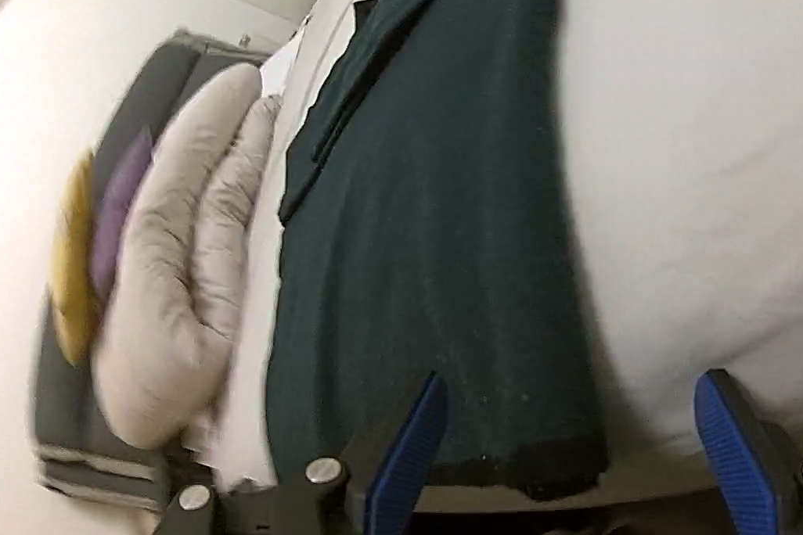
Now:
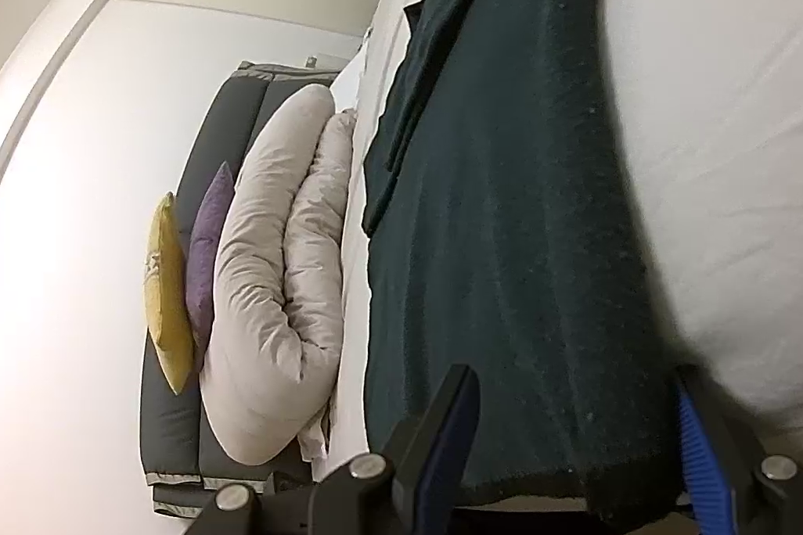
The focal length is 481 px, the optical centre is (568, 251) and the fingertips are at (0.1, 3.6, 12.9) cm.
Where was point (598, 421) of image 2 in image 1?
[531, 404]
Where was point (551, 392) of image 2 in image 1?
[472, 383]
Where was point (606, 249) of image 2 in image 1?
[545, 255]
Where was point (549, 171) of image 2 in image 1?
[492, 181]
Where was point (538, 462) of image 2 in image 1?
[448, 453]
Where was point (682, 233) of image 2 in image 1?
[613, 247]
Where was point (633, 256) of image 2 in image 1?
[567, 263]
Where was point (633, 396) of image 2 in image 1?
[565, 380]
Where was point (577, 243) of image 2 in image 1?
[517, 248]
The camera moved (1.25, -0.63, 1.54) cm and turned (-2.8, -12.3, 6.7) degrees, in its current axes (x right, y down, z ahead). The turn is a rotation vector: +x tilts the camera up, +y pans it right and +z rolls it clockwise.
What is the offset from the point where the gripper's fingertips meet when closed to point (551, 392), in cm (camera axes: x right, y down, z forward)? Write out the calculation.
In image 1: (472, 383)
Lens distortion: small
With the camera's turn undone = (472, 383) rotated by (2.8, 12.3, -6.7) degrees = (591, 360)
Parallax in x = 591 − 551 = 40 px
Pixels from centre = 591 − 568 = 23 px
Depth = (focal length × move right − pixels from centre × move ahead) ÷ parallax = (481 × 1.25 − 23 × 1.54) ÷ 40 = (601.25 − 35.42) ÷ 40 = 565.83 ÷ 40 = 14.1 cm
Right of the camera = (x − centre x) × depth ÷ focal length = (551 − 568) × 14.1 ÷ 481 = -0.5 cm
Down from the camera = (y − centre y) × depth ÷ focal length = (392 − 251) × 14.1 ÷ 481 = 4.1 cm
Offset = (right, down, depth) − fingertips = (-0.5, 4.1, 14.1) − (0.1, 3.6, 12.9) = (-0.6, 0.5, 1.2) cm
Between the fingers? maybe
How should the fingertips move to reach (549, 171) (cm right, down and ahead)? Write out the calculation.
In image 1: (492, 181)
Lens distortion: small
With the camera's turn undone = (492, 181) rotated by (2.8, 12.3, -6.7) degrees = (587, 161)
Parallax in x = 587 − 549 = 38 px
Pixels from centre = 587 − 568 = 19 px
Depth = (focal length × move right − pixels from centre × move ahead) ÷ parallax = (481 × 1.25 − 19 × 1.54) ÷ 38 = (601.25 − 29.26) ÷ 38 = 571.99 ÷ 38 = 15.1 cm
Right of the camera = (x − centre x) × depth ÷ focal length = (549 − 568) × 15.1 ÷ 481 = -0.6 cm
Down from the camera = (y − centre y) × depth ÷ focal length = (171 − 251) × 15.1 ÷ 481 = -2.5 cm
Offset = (right, down, depth) − fingertips = (-0.6, -2.5, 15.1) − (0.1, 3.6, 12.9) = (-0.7, -6.1, 2.2) cm
Between the fingers? no
